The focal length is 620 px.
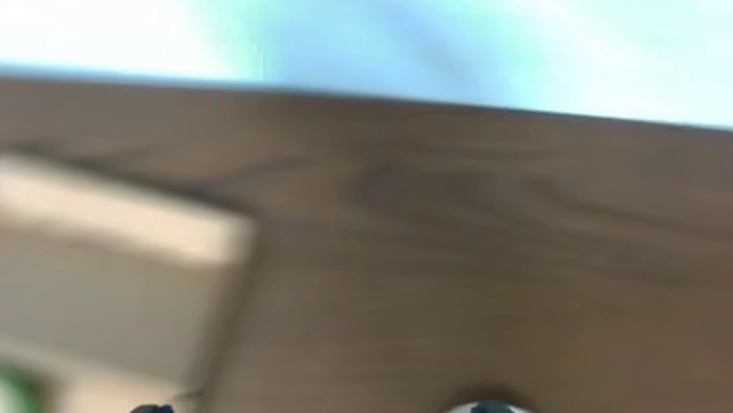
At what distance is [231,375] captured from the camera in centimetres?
44.1

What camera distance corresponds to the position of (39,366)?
0.33 m

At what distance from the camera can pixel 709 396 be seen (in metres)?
0.51

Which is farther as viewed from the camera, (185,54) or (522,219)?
(522,219)

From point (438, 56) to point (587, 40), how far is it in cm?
11.3

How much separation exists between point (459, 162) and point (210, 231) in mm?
224

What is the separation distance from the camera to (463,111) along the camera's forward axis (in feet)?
1.87

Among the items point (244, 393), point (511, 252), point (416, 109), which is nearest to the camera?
point (244, 393)

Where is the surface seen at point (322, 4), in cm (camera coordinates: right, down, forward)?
(-3.2, -14.4, 44.4)

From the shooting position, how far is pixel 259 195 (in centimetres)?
49.9

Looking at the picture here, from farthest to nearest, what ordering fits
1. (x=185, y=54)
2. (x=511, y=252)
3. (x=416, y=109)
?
(x=416, y=109) → (x=511, y=252) → (x=185, y=54)

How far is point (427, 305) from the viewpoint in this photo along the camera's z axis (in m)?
0.49

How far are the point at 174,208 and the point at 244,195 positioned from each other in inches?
2.36

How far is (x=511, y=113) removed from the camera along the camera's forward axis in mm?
581

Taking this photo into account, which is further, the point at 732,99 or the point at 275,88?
the point at 732,99

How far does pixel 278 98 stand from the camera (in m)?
0.54

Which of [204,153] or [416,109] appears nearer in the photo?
[204,153]

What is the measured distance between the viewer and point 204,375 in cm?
43.7

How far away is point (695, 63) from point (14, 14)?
0.54 metres

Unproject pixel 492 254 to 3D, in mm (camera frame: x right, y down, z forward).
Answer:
(103, 40, 522)

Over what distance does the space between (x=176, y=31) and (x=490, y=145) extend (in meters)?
0.28

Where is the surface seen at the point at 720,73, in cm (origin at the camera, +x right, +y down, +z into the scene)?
(29.6, -11.2, 54.3)

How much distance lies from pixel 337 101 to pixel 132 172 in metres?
0.19
